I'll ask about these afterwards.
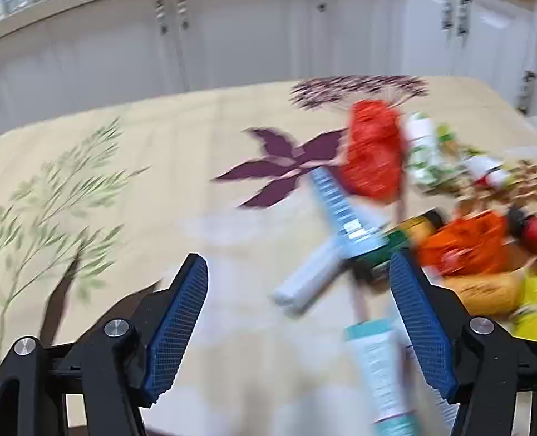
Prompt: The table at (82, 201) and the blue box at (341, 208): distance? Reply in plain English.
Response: Approximately 22.8 cm.

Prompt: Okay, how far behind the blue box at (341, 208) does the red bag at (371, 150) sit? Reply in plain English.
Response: That's about 3.3 cm.

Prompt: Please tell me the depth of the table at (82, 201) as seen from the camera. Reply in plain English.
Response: Estimated at 28.0 cm.

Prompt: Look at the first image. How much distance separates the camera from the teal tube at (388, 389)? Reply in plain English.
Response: That's 14.4 cm.

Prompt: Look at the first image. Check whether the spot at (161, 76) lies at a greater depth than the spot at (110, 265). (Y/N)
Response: Y

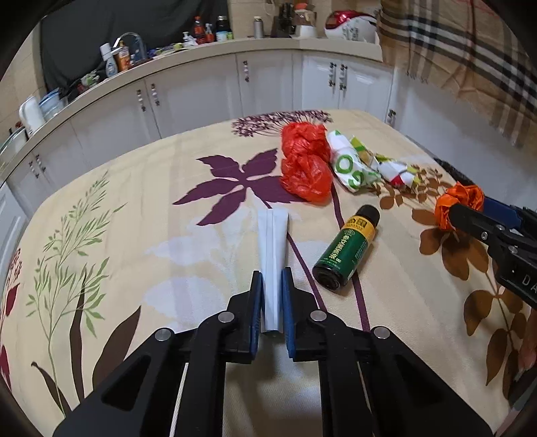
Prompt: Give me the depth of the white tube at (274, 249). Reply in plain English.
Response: Estimated at 13.3 cm.

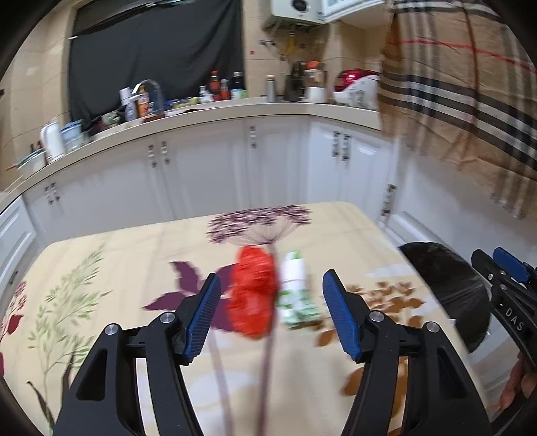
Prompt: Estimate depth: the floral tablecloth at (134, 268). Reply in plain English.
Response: About 24.7 cm.

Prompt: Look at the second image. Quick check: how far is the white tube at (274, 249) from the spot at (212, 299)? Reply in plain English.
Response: ~5.3 cm

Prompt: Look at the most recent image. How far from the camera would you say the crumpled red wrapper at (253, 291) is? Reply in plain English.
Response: Looks like 18.9 cm.

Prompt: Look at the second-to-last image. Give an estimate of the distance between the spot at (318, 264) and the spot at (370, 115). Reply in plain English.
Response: Just about 35.1 cm.

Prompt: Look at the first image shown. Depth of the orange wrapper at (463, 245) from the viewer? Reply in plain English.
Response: Approximately 17.4 cm.

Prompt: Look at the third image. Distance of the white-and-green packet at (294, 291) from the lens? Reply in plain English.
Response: It's roughly 18.9 cm from the lens.

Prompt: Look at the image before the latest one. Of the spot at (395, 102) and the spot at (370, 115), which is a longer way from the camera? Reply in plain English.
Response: The spot at (395, 102) is farther.

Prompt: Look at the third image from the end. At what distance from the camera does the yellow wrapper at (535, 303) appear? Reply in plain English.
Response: It's roughly 14.8 cm from the lens.

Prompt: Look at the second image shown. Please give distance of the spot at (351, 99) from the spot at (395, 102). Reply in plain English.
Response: I get 22.3 cm.

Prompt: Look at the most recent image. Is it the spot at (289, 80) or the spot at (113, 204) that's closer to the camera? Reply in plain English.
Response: The spot at (113, 204) is closer to the camera.

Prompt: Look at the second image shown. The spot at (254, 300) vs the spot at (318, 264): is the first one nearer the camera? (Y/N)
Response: Y

